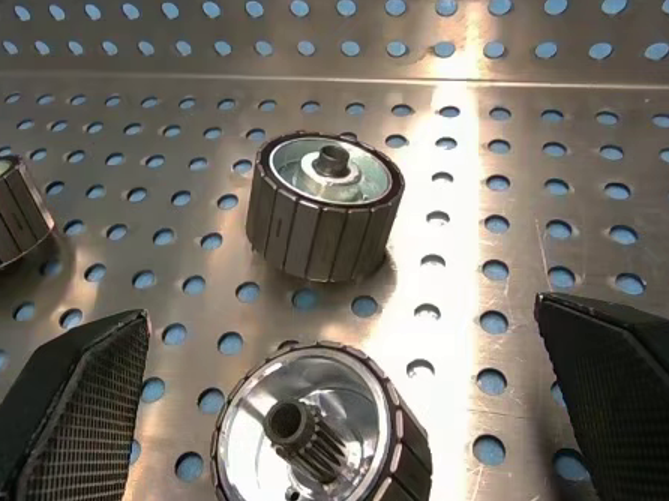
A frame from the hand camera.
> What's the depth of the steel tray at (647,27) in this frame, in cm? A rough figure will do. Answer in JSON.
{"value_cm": 18}
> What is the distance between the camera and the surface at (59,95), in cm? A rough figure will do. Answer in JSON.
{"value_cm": 23}
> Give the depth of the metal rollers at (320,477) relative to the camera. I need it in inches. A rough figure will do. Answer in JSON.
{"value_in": 4}
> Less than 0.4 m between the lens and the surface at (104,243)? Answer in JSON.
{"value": true}
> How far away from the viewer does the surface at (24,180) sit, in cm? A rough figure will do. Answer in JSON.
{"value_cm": 16}
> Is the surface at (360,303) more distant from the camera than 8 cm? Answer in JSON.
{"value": true}
